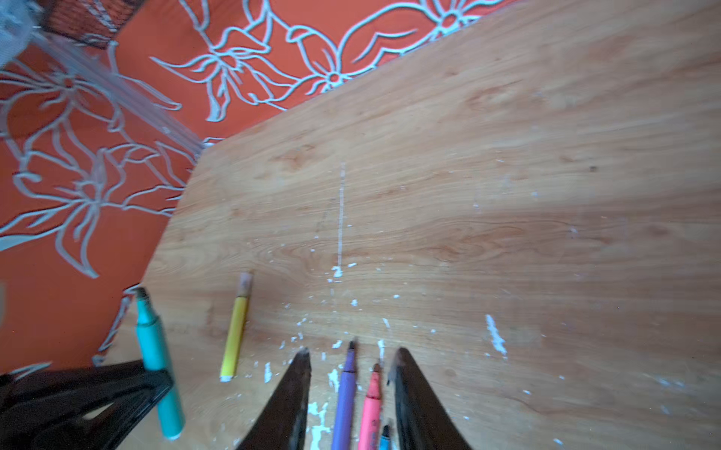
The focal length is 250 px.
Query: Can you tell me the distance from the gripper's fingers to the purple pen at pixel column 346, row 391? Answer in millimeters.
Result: 174 millimeters.
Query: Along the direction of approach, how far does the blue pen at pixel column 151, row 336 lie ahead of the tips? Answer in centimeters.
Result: 6.5 centimeters more.
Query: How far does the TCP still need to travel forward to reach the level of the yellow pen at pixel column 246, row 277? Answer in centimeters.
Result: Around 24.8 centimeters forward.
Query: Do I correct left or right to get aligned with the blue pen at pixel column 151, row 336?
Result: Going by the photo, left.
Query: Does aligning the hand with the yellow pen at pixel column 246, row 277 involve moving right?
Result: nope
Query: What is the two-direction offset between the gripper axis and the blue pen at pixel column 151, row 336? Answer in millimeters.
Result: Move the gripper 142 millimeters left and 65 millimeters down.
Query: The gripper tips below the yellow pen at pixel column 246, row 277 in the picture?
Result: Yep.
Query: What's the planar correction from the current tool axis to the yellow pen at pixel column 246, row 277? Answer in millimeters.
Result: Shift 158 millimeters left and 163 millimeters down.
